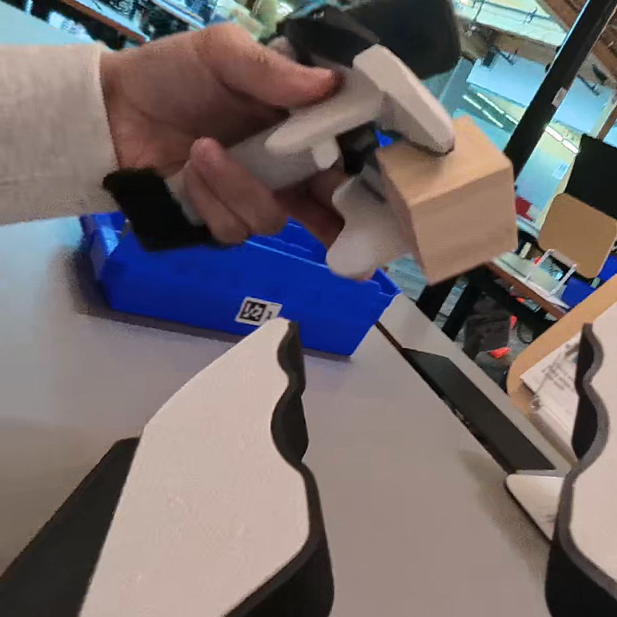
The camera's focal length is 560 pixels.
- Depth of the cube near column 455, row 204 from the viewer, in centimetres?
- about 18.6 cm
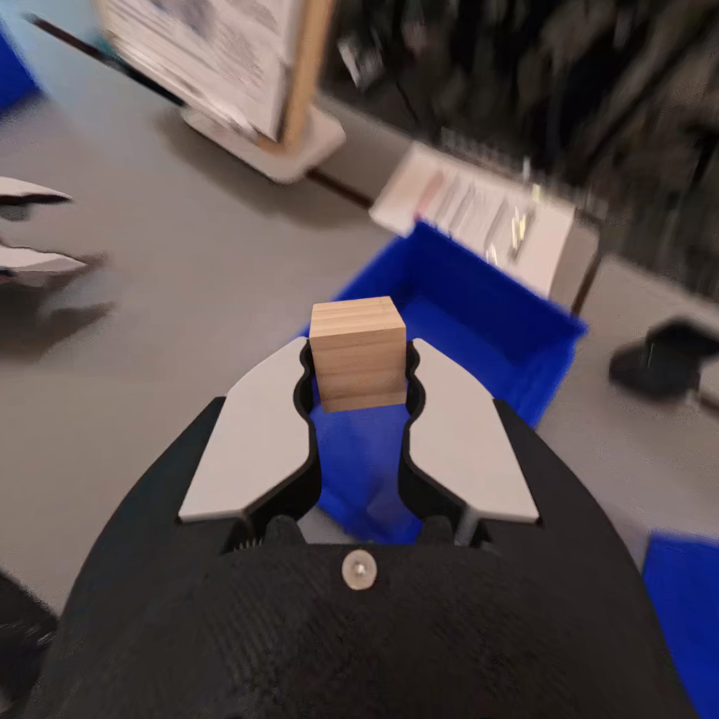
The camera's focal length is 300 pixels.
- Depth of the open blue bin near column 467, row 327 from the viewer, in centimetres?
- about 40.3 cm
